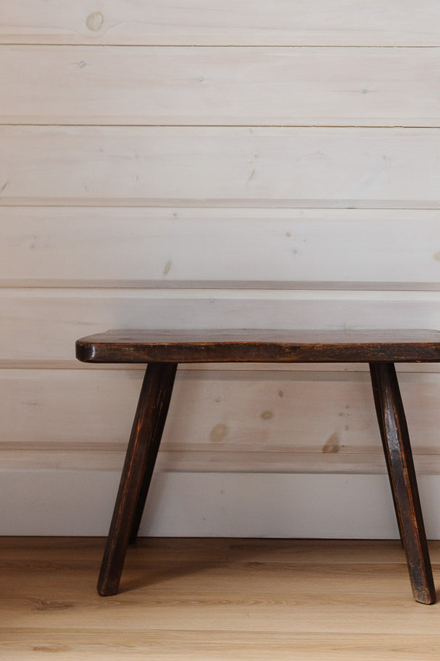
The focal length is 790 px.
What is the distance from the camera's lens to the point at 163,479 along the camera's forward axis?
181cm

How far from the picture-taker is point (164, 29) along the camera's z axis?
1743 millimetres

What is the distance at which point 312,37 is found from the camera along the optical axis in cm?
172

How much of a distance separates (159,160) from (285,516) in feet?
2.78

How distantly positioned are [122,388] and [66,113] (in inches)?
24.8

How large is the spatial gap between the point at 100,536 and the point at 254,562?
373mm

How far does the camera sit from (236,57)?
1.73 m

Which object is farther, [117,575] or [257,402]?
[257,402]

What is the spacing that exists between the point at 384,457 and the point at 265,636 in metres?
0.52

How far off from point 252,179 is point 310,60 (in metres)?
0.30

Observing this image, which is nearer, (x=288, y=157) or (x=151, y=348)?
(x=151, y=348)

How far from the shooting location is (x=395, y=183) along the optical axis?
1.73 metres

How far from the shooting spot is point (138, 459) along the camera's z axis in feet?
4.90

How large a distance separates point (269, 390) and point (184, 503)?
32 centimetres

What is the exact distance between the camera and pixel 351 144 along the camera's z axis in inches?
68.1

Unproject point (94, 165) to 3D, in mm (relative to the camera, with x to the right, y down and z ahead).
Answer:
(-281, -371, 1782)

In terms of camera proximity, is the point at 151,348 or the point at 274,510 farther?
the point at 274,510

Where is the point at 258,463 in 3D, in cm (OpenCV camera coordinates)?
(9, 30, 180)

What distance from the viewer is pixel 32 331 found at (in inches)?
71.7

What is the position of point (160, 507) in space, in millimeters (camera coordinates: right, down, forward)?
(-130, 392, 1817)

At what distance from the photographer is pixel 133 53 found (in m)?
1.75
